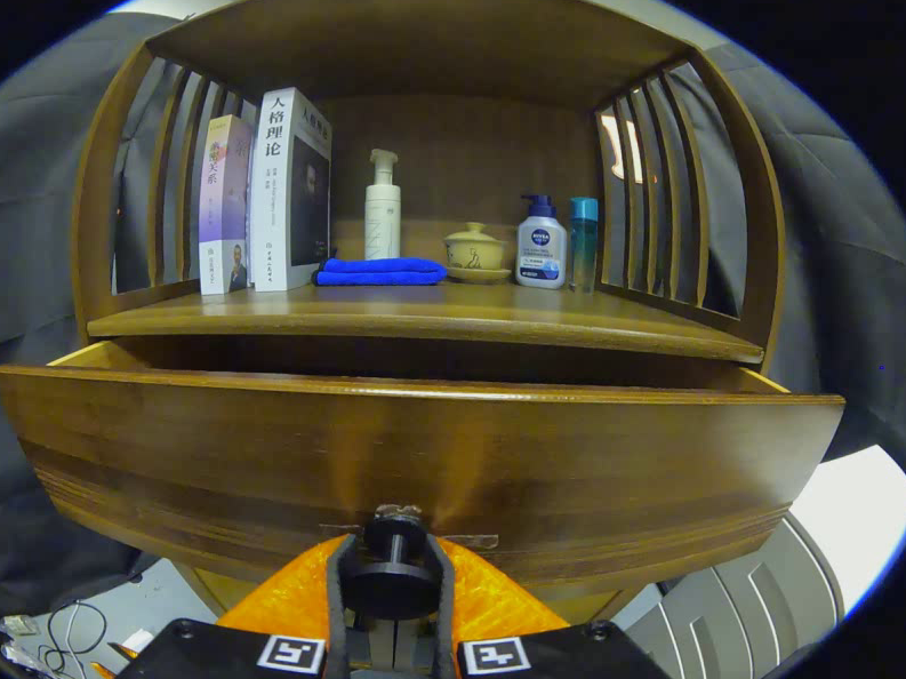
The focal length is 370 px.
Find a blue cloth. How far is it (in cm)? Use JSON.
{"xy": [389, 271], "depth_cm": 36.8}
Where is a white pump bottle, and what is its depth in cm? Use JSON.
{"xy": [384, 193], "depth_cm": 38.2}
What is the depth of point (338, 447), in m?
0.122
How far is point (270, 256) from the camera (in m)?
0.321
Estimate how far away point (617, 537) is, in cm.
13.2
